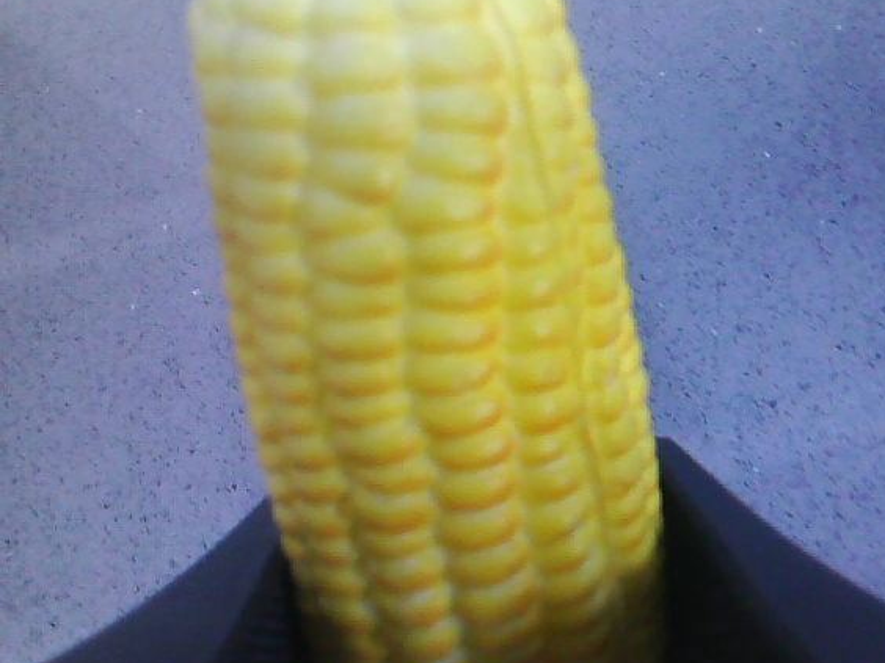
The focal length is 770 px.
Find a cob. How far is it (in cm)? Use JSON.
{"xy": [433, 325], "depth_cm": 7.7}
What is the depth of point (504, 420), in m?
0.081
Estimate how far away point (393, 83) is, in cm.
7.1
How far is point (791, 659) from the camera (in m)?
0.066
